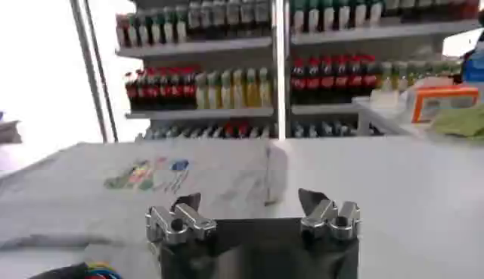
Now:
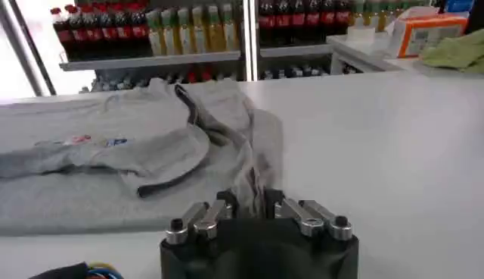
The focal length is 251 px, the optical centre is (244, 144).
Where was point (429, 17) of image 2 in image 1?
[442, 87]
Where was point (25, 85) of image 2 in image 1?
[94, 128]
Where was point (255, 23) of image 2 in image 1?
[288, 85]
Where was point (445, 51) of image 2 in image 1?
[452, 120]
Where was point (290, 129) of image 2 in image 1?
[290, 183]
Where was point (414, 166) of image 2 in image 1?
[381, 222]
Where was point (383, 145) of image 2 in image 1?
[361, 203]
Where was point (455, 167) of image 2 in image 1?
[417, 226]
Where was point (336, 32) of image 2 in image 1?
[363, 94]
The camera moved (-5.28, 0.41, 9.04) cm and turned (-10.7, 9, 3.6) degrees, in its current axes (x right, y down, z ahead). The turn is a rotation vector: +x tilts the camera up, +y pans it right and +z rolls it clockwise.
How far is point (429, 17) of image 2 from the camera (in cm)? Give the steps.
Same point in image 1: (442, 87)
Lens distortion: small
With the camera's turn undone = (442, 87) rotated by (10.7, -9, -3.6) degrees = (389, 33)
Parallax in x = 389 - 429 = -40 px
Pixels from centre = 389 - 244 = 145 px
Depth = (focal length × move right - pixels from centre × move ahead) / parallax = (251 × (-5.28) - 145 × 9.04) / (-40) = (-1325.28 - 1310.8) / (-40) = -2636.08 / (-40) = 65.9 cm
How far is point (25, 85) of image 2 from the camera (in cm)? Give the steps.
Same point in image 1: (94, 128)
Lens distortion: small
With the camera's turn undone = (94, 128) rotated by (10.7, -9, -3.6) degrees = (26, 87)
Parallax in y = 87 - 85 = 2 px, too small to triangulate
Estimated depth ≈ 191.8 cm
